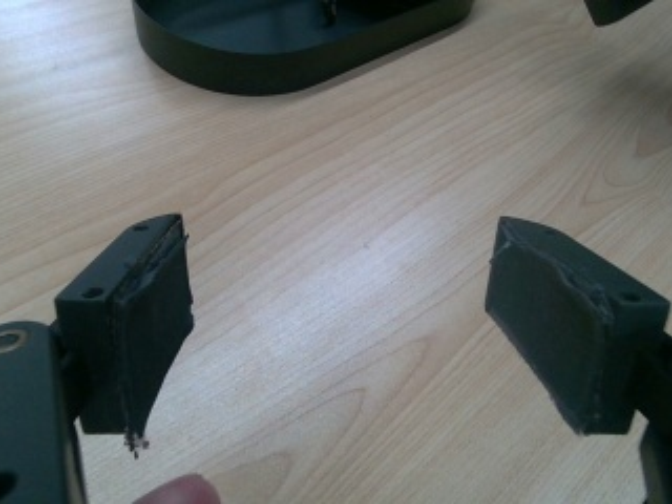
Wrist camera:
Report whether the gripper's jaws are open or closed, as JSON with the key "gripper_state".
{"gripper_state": "open"}

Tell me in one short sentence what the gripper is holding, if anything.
The gripper isn't holding anything.

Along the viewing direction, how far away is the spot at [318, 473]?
The spot at [318, 473] has a depth from the camera of 16.9 cm.

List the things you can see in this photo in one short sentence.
A wood-grain surface, two dark gripper jaws, part of a dark round-ended tray-like object, what looks like a fingertip, and a dark object at the top right corner.

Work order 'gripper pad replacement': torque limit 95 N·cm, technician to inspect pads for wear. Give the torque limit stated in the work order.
95 N·cm

